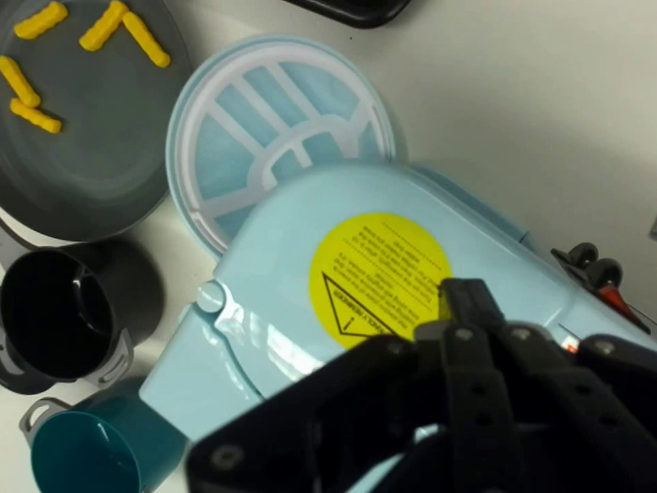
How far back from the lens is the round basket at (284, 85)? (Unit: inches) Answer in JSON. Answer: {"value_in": 10.0}
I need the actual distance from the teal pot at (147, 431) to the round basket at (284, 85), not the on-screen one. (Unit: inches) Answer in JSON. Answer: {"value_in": 14.0}
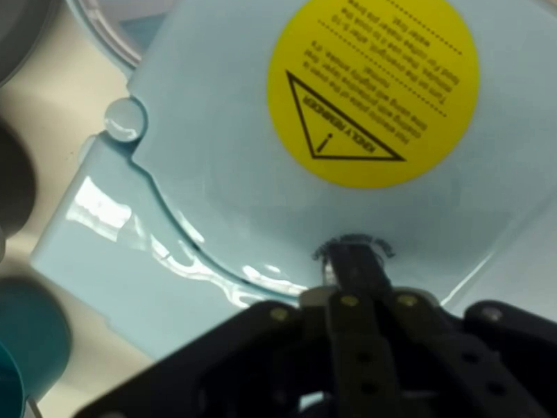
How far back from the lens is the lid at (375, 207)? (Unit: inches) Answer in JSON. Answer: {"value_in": 6.8}
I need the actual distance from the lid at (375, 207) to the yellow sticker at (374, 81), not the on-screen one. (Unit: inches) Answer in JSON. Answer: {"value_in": 1.6}
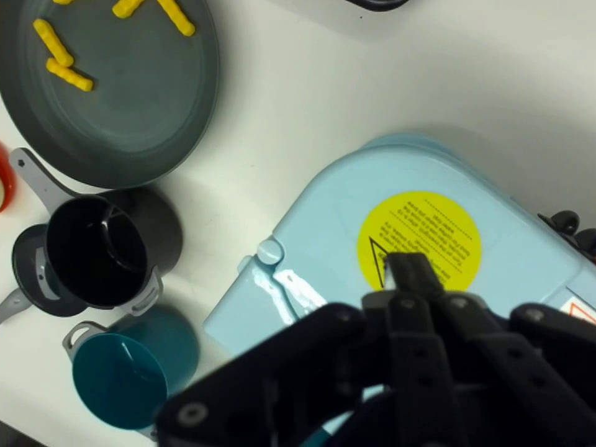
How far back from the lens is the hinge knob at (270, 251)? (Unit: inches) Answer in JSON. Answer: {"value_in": 10.4}
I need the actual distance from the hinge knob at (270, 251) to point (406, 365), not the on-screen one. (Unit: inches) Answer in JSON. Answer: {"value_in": 7.0}
